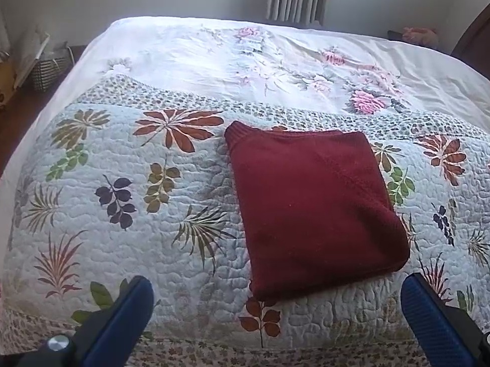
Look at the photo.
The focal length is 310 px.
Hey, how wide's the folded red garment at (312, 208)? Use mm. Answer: That'd be about 226 mm.
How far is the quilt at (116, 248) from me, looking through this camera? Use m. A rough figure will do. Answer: Approximately 0.42 m.
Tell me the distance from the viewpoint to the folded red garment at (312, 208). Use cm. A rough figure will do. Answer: 43 cm, roughly.
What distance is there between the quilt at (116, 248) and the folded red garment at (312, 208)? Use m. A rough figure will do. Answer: About 0.30 m, straight-line.
